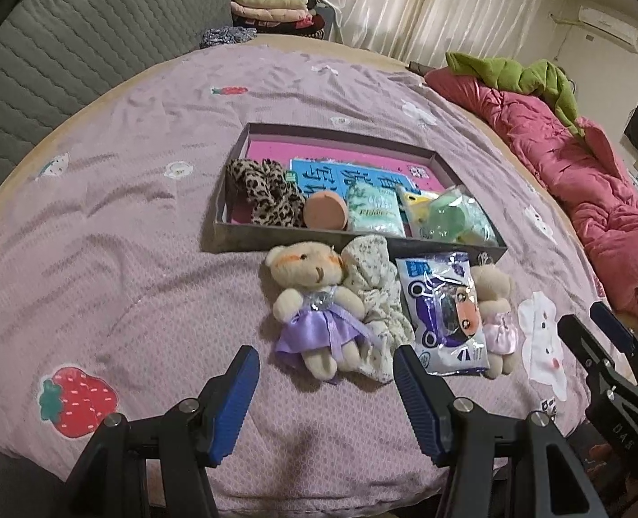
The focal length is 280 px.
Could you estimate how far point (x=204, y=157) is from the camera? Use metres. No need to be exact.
I'd say 0.31 m.
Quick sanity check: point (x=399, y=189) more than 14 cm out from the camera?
yes
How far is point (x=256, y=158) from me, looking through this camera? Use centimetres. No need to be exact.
Point (x=256, y=158) sits about 33 cm away.
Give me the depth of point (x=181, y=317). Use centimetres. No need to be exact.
About 18 cm.
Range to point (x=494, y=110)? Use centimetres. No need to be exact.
78 cm from the camera.
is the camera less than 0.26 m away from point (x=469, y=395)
yes
